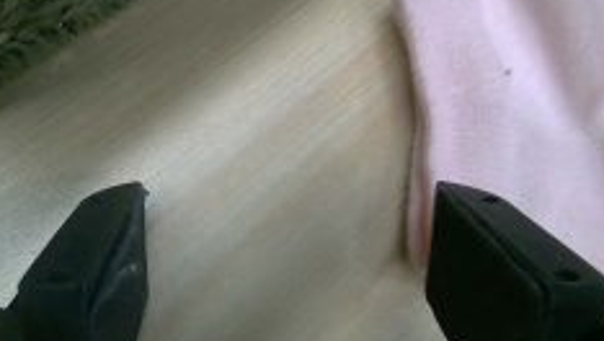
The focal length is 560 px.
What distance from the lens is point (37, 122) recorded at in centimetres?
10.8

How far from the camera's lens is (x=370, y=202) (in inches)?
5.00

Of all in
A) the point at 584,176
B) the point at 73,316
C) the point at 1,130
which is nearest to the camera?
the point at 73,316

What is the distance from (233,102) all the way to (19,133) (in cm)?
4.5

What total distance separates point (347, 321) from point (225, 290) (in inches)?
1.05

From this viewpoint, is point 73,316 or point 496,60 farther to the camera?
point 496,60

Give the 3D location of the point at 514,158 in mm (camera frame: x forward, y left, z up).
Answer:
(126, -45, 2)

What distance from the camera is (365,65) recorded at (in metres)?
0.135

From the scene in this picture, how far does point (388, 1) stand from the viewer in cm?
14.2

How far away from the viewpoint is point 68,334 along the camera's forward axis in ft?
0.208

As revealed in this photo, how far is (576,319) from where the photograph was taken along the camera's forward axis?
71 mm

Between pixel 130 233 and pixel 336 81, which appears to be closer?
pixel 130 233

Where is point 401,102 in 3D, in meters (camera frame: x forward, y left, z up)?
(0.136, -0.023, 0.016)

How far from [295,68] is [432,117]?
3.2cm

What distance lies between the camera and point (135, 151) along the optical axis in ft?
0.372

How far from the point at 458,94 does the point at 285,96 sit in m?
0.039

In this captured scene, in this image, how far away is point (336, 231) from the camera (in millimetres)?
123

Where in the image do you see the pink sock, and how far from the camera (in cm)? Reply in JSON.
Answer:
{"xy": [592, 99], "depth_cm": 12.7}
